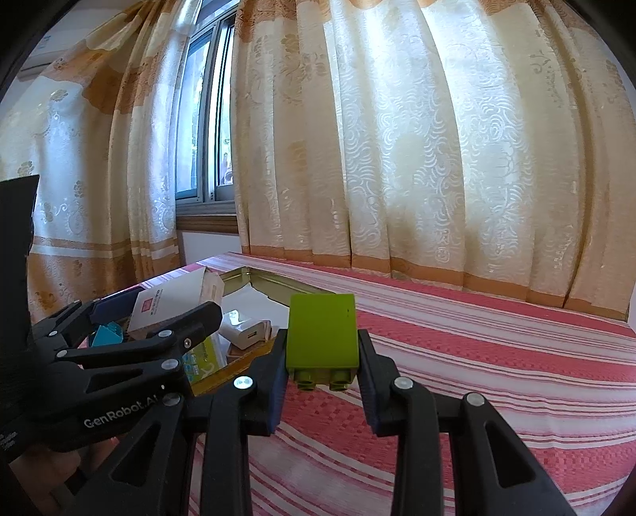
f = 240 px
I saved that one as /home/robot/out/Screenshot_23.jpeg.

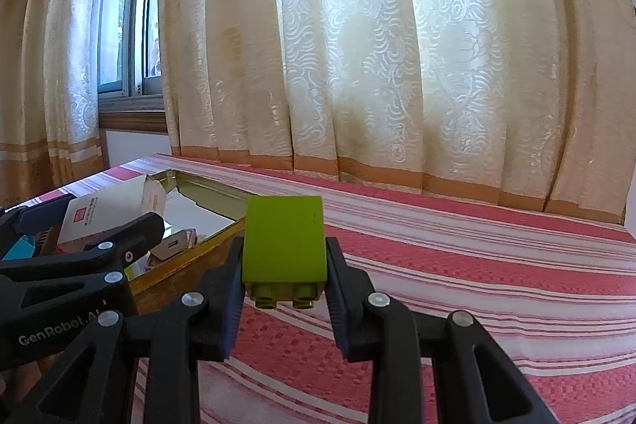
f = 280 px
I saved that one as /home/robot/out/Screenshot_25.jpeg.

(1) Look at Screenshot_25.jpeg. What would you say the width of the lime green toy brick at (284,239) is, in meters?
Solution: The lime green toy brick at (284,239): about 0.031 m.
